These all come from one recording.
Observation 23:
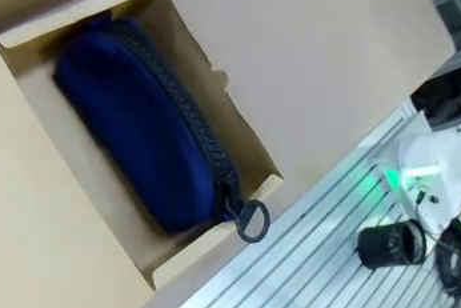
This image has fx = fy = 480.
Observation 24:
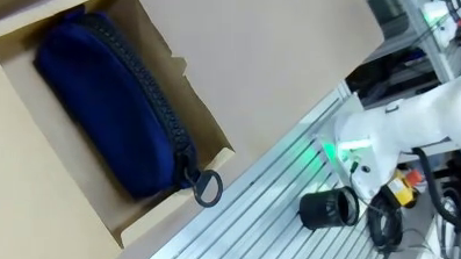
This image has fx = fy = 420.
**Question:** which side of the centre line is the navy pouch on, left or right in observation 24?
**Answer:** Left.

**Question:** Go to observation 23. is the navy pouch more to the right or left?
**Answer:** Left.

